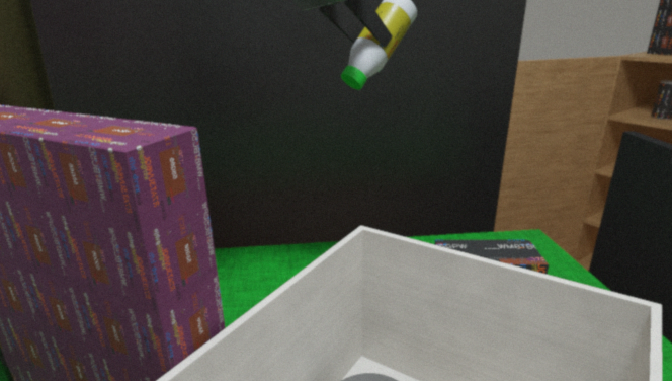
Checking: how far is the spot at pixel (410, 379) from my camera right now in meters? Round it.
~0.49 m

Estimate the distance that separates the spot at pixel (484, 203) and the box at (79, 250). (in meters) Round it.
~0.89 m

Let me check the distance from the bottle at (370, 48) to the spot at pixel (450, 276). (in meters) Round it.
~0.29 m

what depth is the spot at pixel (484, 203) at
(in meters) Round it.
~1.02 m

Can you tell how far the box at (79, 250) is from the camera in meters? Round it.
~0.28 m

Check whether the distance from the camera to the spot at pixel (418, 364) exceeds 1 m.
no

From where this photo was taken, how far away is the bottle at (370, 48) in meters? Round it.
~0.55 m

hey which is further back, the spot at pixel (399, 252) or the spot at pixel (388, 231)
the spot at pixel (388, 231)

